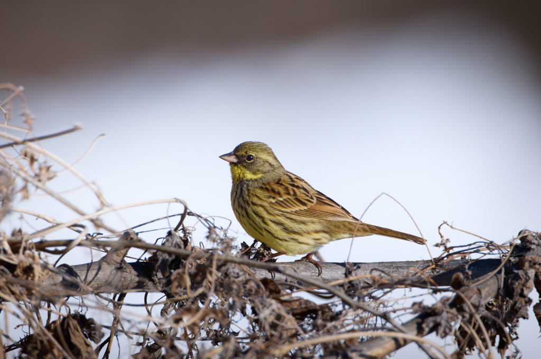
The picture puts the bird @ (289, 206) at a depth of 34 centimetres.
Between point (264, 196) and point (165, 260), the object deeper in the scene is point (264, 196).
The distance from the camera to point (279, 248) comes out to 32 centimetres.
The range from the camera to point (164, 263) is 19 centimetres.
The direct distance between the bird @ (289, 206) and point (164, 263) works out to 16 centimetres.
